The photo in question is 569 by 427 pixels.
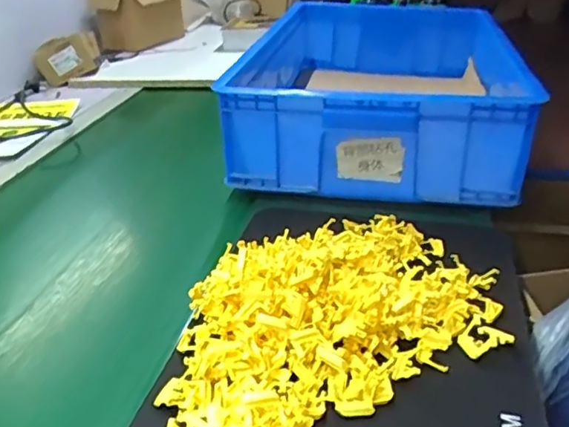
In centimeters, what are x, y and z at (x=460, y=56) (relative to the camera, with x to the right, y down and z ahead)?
(34.2, -30.4, 110.7)

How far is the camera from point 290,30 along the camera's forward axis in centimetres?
108.2

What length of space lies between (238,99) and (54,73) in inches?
31.14

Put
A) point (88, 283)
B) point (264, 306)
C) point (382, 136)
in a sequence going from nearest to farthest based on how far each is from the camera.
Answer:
point (264, 306) → point (88, 283) → point (382, 136)

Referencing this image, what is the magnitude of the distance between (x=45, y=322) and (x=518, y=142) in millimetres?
545

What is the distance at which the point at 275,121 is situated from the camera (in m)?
0.682

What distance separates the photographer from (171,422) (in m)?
0.396

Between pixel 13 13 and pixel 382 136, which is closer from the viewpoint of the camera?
pixel 382 136

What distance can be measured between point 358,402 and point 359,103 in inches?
13.95

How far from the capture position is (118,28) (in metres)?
1.447

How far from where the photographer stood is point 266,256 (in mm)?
531

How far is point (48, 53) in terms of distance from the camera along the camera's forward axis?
1.280m

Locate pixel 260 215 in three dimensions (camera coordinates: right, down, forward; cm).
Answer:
(-3.0, 0.3, 70.4)

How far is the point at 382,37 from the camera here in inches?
45.28

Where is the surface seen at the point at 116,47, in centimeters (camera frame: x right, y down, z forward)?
(-44.8, -44.3, 151.8)

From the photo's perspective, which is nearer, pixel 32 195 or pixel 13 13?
pixel 32 195

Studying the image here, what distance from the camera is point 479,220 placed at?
67.1 centimetres

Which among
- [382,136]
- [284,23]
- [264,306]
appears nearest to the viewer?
[264,306]

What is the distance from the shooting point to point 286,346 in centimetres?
45.4

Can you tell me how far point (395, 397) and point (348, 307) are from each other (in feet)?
0.271

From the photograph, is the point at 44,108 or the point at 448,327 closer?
the point at 448,327

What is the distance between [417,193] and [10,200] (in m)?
0.580

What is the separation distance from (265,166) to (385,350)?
32.3cm
